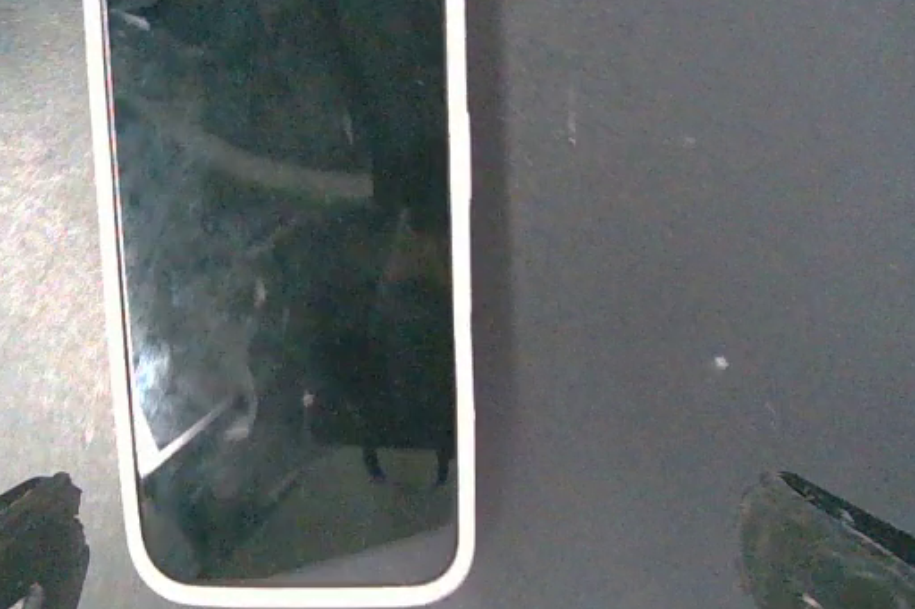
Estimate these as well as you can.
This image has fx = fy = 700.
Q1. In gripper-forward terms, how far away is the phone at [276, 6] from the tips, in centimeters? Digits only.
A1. 7.9

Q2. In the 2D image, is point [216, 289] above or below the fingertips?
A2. above

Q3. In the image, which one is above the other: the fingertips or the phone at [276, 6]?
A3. the phone at [276, 6]

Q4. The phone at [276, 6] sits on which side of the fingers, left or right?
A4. left

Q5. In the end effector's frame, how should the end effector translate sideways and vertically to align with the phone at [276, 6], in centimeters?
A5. left 2.7, then up 5.8

